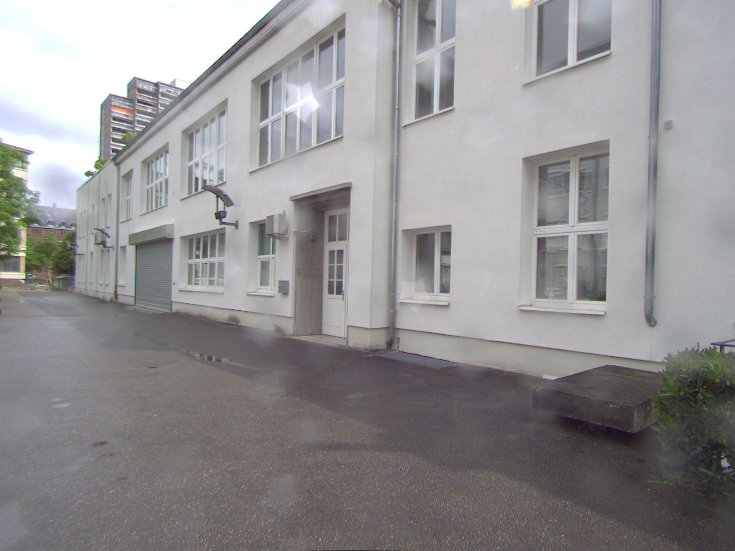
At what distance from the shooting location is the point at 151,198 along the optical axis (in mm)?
22816

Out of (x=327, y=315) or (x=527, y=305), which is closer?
(x=527, y=305)

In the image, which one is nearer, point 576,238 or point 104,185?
point 576,238

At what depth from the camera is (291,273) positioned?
11924 mm

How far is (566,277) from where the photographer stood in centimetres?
730

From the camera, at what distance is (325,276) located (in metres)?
12.2

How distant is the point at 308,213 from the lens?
475 inches

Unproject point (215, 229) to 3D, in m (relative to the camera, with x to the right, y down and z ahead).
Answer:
(-5.66, -1.65, 16.68)

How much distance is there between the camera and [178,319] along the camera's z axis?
14.9 metres

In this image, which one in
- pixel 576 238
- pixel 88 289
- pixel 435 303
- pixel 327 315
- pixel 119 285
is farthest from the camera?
pixel 88 289

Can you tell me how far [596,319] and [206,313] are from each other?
13.4m

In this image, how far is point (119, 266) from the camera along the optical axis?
27.6m

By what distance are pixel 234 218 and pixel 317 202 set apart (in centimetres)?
416

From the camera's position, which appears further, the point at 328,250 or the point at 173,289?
the point at 173,289

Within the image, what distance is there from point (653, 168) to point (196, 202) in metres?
15.3

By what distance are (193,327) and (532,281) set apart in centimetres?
932

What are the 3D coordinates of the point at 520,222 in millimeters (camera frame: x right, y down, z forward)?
(2534, -848, 7587)

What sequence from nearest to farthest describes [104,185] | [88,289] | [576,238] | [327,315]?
[576,238] → [327,315] → [104,185] → [88,289]

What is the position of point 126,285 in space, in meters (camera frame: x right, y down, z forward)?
(-13.72, 0.57, 25.47)

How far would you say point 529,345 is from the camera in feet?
24.2

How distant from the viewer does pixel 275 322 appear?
12.5 meters

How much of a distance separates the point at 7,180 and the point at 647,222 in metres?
56.8

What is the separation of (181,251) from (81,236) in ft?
78.0
